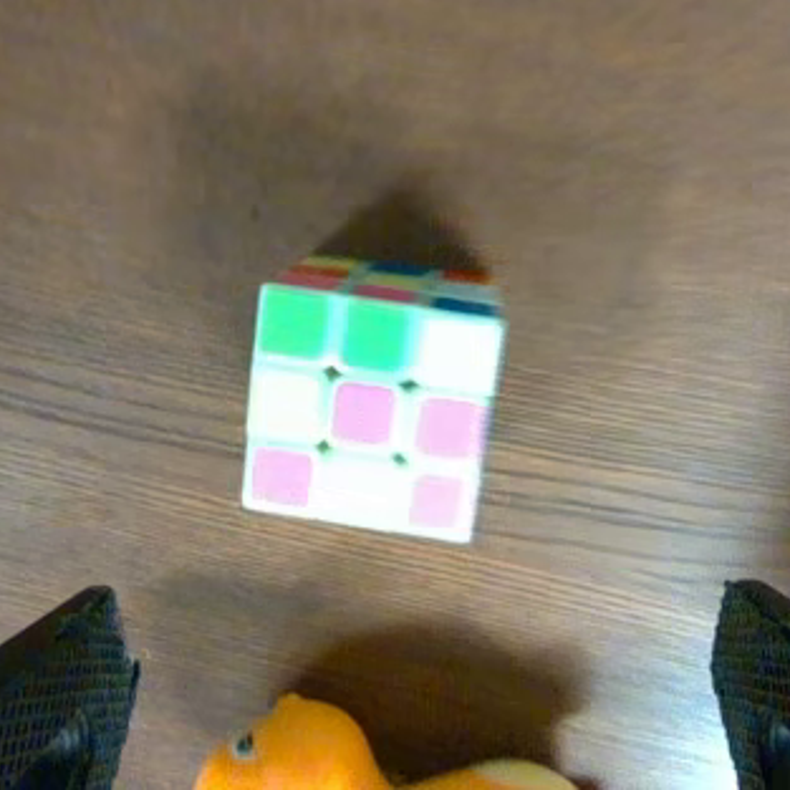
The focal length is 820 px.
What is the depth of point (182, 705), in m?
0.281
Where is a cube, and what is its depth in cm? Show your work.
Position in the image: (374, 369)
Edge pixels: (251, 377), (488, 411)
Size in the image = √((488 - 251)² + (411 - 377)²) = 239 px
Physical size ≈ 5.6 cm
Distance from the camera = focal length × physical size / size in the image = 820 × 5.6 / 239 = 19.2 cm
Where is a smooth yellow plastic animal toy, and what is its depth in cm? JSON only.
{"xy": [304, 750], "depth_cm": 24.1}
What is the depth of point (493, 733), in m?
0.275
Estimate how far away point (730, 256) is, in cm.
23.4
